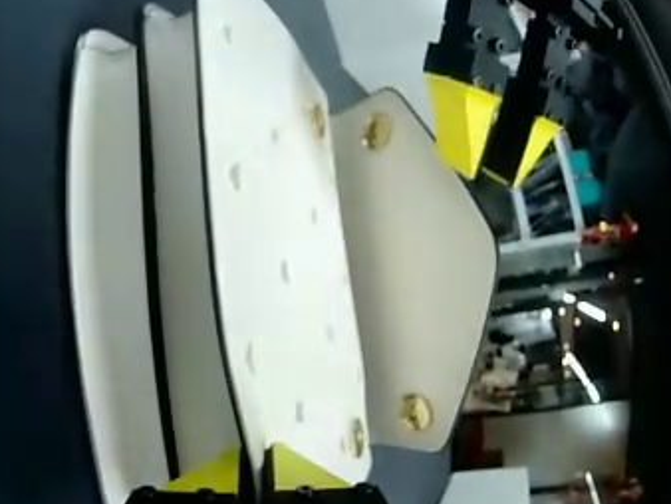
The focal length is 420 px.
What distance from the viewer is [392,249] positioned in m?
0.21

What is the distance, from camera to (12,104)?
3.99 inches

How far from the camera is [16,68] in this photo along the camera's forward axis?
103mm

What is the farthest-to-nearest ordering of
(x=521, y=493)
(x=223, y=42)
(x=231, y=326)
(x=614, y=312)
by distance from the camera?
1. (x=614, y=312)
2. (x=521, y=493)
3. (x=223, y=42)
4. (x=231, y=326)

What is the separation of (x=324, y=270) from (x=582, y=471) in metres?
4.52

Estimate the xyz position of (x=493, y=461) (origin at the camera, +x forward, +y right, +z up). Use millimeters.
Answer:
(3855, 1766, -2119)

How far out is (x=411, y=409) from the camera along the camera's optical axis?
0.20 m

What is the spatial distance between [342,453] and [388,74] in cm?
44.5

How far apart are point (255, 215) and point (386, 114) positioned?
0.13 metres

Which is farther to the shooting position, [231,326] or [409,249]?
[409,249]

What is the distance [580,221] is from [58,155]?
2491 mm

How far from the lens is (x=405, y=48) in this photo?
43.1 cm

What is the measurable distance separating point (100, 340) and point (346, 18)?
458mm

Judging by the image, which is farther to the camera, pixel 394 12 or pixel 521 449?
pixel 521 449

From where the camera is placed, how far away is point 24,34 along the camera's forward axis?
10.6cm

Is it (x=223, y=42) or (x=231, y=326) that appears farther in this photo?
(x=223, y=42)

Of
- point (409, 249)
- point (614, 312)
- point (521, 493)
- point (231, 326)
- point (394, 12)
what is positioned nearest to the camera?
point (231, 326)

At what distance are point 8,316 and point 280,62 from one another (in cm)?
14.1

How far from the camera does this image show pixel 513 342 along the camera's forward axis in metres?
4.34

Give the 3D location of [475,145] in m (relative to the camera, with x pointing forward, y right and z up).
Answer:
(0.162, 0.058, 0.043)

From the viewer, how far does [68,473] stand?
9.6 cm

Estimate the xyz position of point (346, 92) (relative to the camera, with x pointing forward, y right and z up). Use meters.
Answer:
(0.439, 0.017, 0.174)

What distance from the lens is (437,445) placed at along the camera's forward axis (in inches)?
7.63
